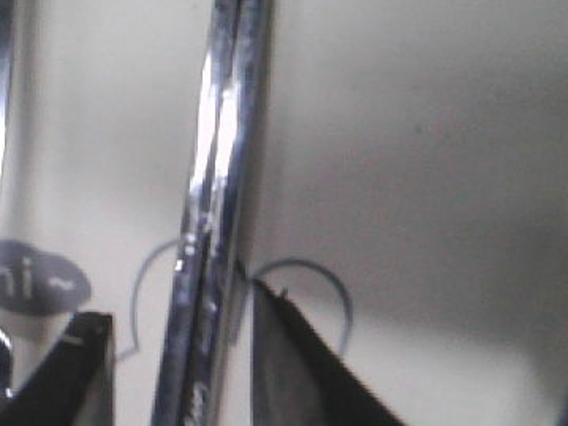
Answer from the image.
### Is 5 centimetres more than the distance from the fingertips to the slim shiny metal handle at x=182, y=425? Yes or no?
no

